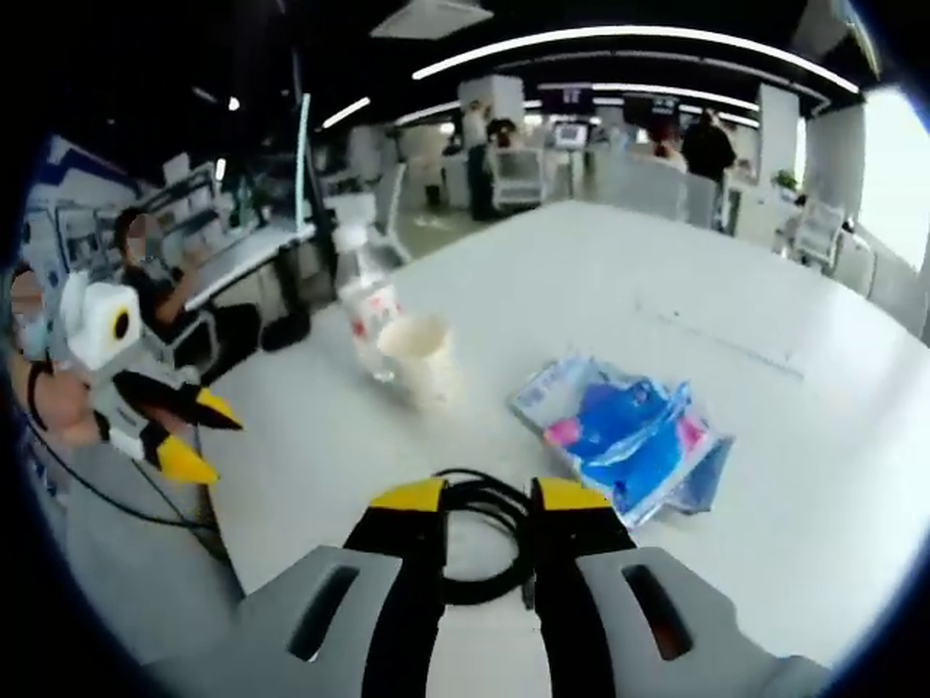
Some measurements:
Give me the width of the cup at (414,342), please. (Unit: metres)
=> ~0.056 metres.
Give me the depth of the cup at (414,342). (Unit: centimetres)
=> ~30.1 centimetres.
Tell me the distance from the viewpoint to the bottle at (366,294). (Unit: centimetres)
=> ~27.7 centimetres.
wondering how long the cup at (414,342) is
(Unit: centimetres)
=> ~9.6 centimetres.
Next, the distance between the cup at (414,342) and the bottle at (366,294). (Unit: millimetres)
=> ~67 millimetres.
